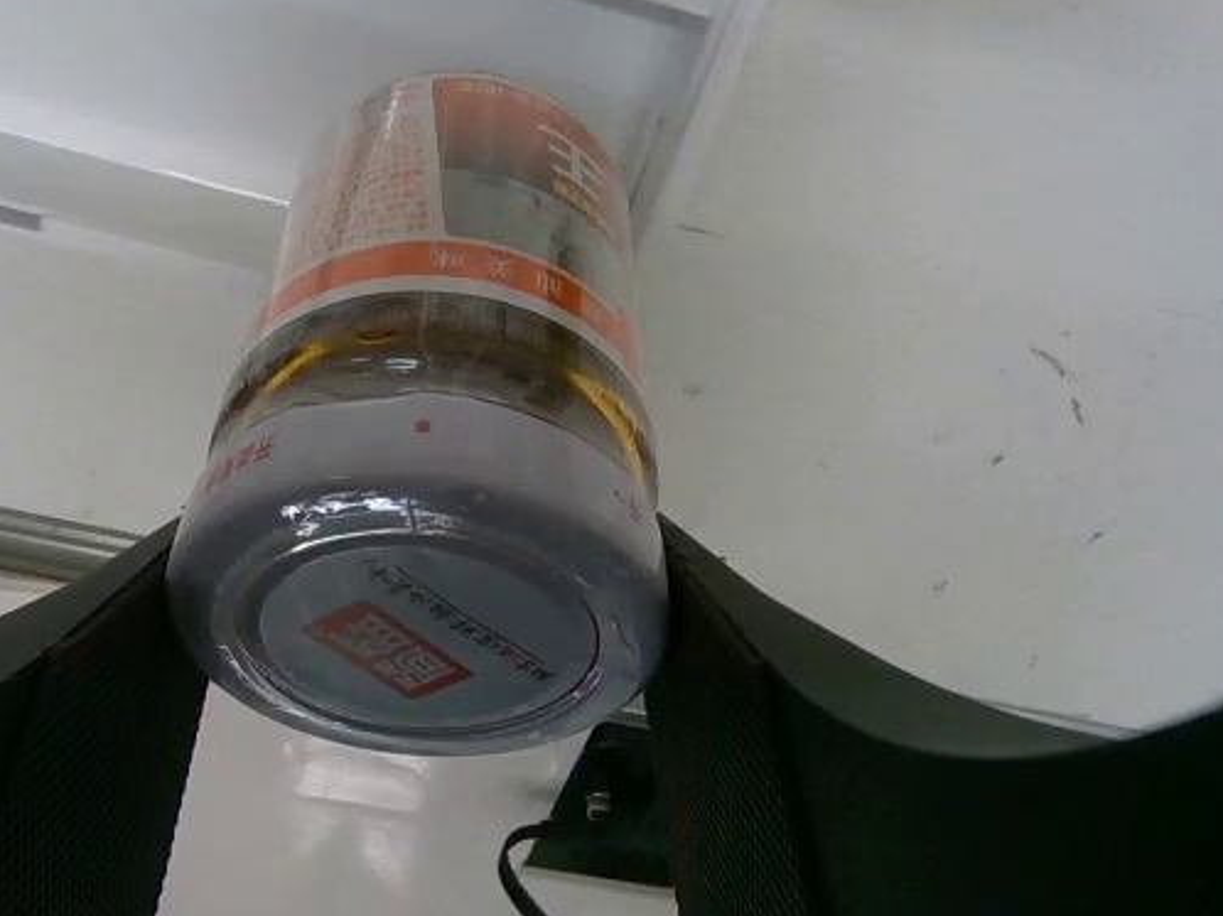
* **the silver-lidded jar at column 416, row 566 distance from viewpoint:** 10 cm
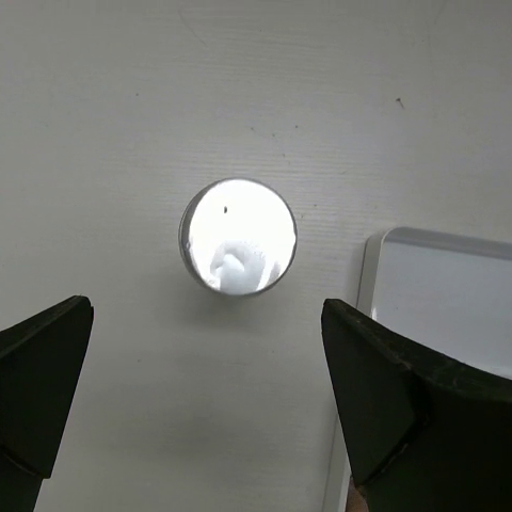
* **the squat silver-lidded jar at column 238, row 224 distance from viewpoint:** 20 cm
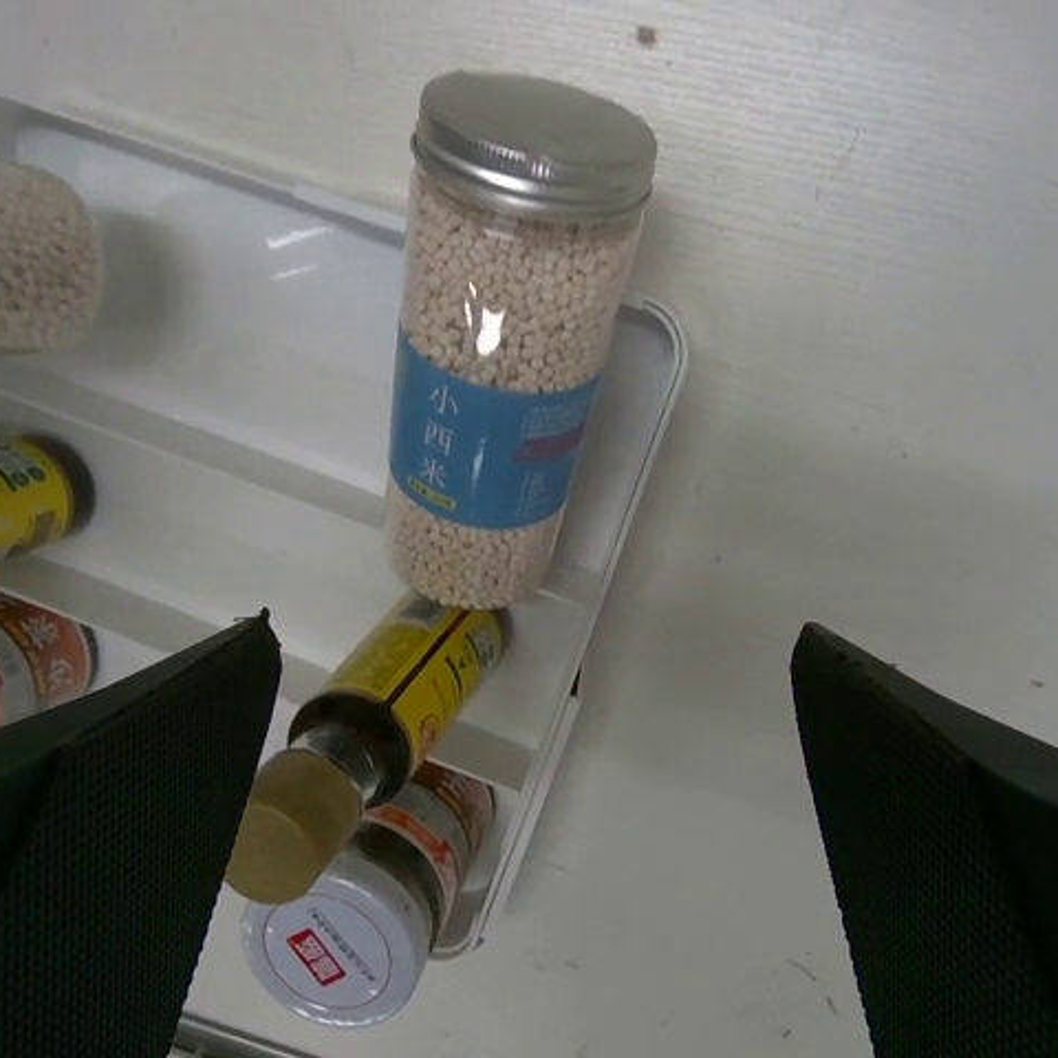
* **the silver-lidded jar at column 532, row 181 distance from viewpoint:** 19 cm
